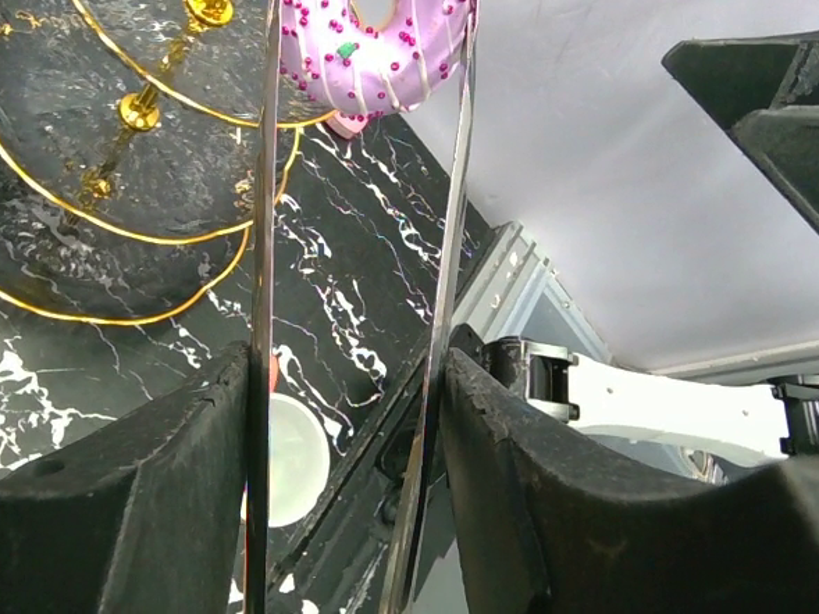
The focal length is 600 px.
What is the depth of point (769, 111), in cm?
20.4
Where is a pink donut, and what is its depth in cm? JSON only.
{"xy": [363, 68], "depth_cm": 18.6}
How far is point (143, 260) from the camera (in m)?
0.47
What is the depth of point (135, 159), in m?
0.35
